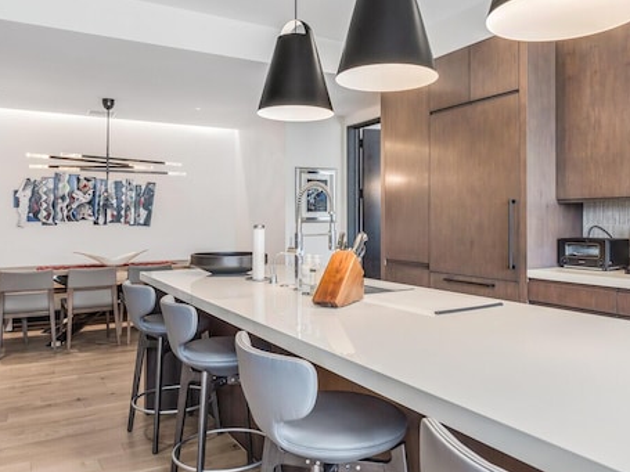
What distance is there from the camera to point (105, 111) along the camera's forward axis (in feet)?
19.9

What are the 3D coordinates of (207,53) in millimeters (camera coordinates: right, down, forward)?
(-794, -1349, 3929)

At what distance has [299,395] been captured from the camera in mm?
1290

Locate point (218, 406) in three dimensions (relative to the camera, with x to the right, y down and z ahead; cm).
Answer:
(-53, 94, 298)

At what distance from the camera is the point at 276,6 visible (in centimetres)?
375

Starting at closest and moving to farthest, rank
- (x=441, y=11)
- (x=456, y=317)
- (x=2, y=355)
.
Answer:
(x=456, y=317)
(x=441, y=11)
(x=2, y=355)

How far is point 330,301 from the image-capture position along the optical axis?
6.58ft

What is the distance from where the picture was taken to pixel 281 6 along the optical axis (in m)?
3.74

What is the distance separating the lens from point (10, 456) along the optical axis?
9.20 feet

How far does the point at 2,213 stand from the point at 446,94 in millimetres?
5249

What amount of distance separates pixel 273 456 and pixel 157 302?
197 centimetres

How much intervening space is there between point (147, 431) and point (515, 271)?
2.43 metres

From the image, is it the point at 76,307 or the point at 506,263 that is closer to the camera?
the point at 506,263

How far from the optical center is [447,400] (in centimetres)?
96

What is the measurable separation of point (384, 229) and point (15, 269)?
4033 millimetres

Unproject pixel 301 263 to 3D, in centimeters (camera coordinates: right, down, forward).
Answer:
(-6, 13, 249)

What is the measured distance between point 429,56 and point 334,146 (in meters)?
4.32

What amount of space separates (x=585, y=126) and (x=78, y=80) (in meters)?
4.07

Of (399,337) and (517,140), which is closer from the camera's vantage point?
(399,337)

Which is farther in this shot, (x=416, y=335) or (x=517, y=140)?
(x=517, y=140)

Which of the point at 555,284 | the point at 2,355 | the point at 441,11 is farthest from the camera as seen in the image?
the point at 2,355

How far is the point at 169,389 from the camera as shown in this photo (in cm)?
313

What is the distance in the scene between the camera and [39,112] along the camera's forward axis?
633 cm
